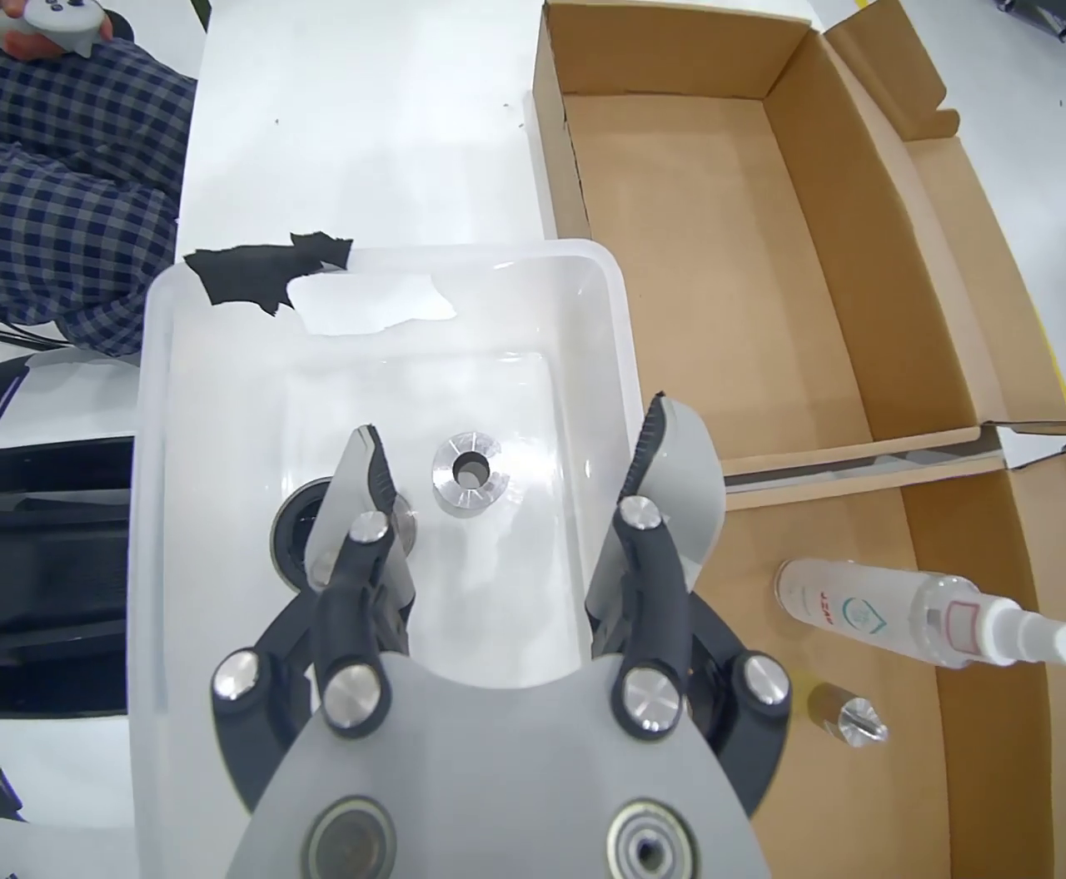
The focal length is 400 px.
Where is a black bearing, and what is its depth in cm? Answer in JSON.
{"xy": [287, 533], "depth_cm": 16.6}
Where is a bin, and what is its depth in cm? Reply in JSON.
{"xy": [160, 434], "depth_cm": 15.0}
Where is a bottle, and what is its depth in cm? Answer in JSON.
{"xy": [882, 611], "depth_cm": 16.9}
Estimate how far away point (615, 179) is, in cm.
29.3
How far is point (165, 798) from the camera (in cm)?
12.0
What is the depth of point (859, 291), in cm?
26.5
